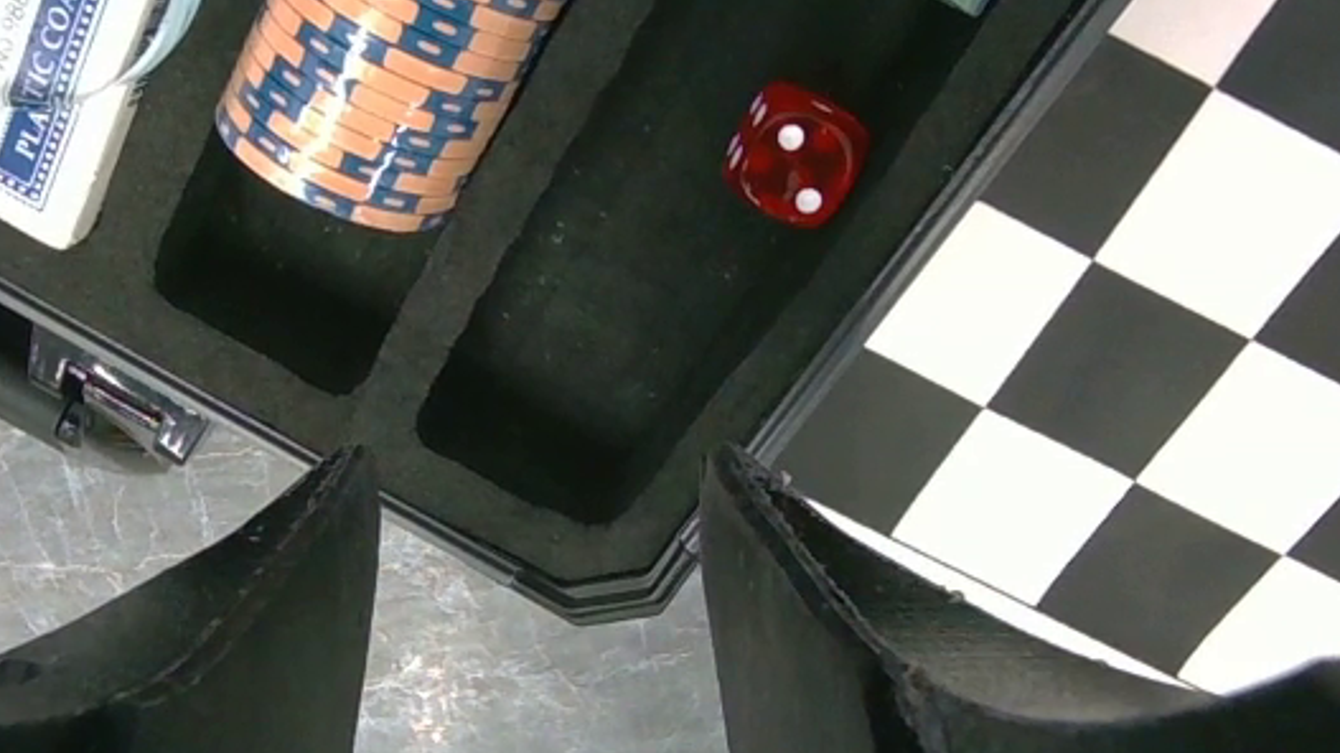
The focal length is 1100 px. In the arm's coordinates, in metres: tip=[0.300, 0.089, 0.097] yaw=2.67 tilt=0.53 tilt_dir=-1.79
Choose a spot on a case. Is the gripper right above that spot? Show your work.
Case: pixel (611, 329)
Going straight down, the gripper lands at: (588, 311)
Offset right in the picture ≈ 0.005 m
Offset up in the picture ≈ -0.004 m
Picture right, in the arm's axes = (cos(yaw), sin(yaw)) = (cos(2.67), sin(2.67)) = (-0.891, 0.454)
Picture up, in the arm's axes = (-sin(yaw), cos(yaw)) = (-0.454, -0.891)
Move = offset right × picture right + offset up × picture up = 0.005 × (-0.891, 0.454) + (-0.004) × (-0.454, -0.891) = (-0.003, 0.006) m
New position = tip + move = (0.300, 0.089) + (-0.003, 0.006) = (0.297, 0.095) m
Distance to move = √((-0.003)² + 0.006²) = 0.007 m
Lined up (within 0.02 m)? 0.007 < 0.02, so yes
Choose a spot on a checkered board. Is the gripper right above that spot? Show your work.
Checkered board: pixel (1224, 418)
Going straight down, the gripper lands at: (588, 311)
Offset right in the picture ≈ 0.129 m
Offset up in the picture ≈ -0.028 m
Picture right, in the arm's axes = (cos(yaw), sin(yaw)) = (cos(2.67), sin(2.67)) = (-0.891, 0.454)
Picture up, in the arm's axes = (-sin(yaw), cos(yaw)) = (-0.454, -0.891)
Move = offset right × picture right + offset up × picture up = 0.129 × (-0.891, 0.454) + (-0.028) × (-0.454, -0.891) = (-0.102, 0.084) m
New position = tip + move = (0.300, 0.089) + (-0.102, 0.084) = (0.198, 0.173) m
Distance to move = √((-0.102)² + 0.084²) = 0.132 m
Lined up (within 0.02 m)? 0.132 ≥ 0.02, so no
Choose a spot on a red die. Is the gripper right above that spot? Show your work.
Red die: pixel (797, 151)
Going straight down, the gripper lands at: (588, 311)
Offset right in the picture ≈ 0.035 m
Offset up in the picture ≈ 0.033 m
Picture right, in the arm's axes = (cos(yaw), sin(yaw)) = (cos(2.67), sin(2.67)) = (-0.891, 0.454)
Picture up, in the arm's axes = (-sin(yaw), cos(yaw)) = (-0.454, -0.891)
Move = offset right × picture right + offset up × picture up = 0.035 × (-0.891, 0.454) + 0.033 × (-0.454, -0.891) = (-0.046, -0.014) m
New position = tip + move = (0.300, 0.089) + (-0.046, -0.014) = (0.254, 0.075) m
Distance to move = √((-0.046)² + (-0.014)²) = 0.048 m
Lined up (within 0.02 m)? 0.048 ≥ 0.02, so no
